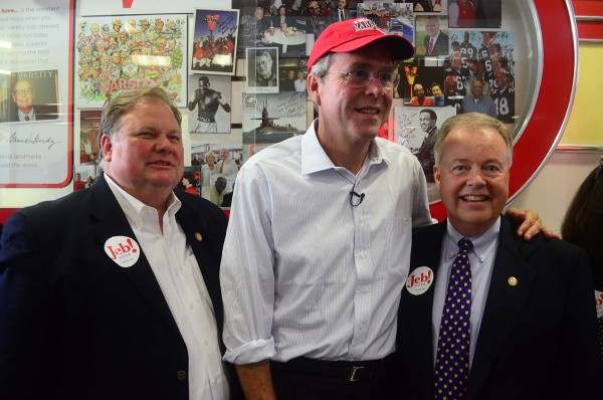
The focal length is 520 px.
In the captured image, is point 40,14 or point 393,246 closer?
point 393,246

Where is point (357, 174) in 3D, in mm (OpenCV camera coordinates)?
(184, -85, 1734)

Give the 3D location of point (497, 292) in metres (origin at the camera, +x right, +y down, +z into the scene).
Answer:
(0.57, 0.27, 1.52)

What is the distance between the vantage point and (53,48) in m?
2.40

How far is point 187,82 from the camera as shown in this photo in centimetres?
234

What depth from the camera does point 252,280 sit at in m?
1.61

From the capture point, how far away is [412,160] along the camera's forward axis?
1.88 metres

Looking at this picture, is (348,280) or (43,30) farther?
(43,30)

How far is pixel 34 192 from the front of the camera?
7.89 ft

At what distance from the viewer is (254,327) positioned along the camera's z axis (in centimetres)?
160

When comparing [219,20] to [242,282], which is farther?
[219,20]

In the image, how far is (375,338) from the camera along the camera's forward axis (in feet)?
5.26

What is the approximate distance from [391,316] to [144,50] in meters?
1.59

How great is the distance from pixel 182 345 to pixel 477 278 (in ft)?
3.00

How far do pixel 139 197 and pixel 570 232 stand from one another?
1430 millimetres

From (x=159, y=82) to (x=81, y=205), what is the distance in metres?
0.90

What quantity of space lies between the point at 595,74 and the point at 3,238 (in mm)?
2424

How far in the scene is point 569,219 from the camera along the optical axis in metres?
1.77

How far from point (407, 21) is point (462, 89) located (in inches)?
15.1

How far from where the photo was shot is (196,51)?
7.62 feet

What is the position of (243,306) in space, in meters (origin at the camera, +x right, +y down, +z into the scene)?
(-0.18, 0.33, 1.61)
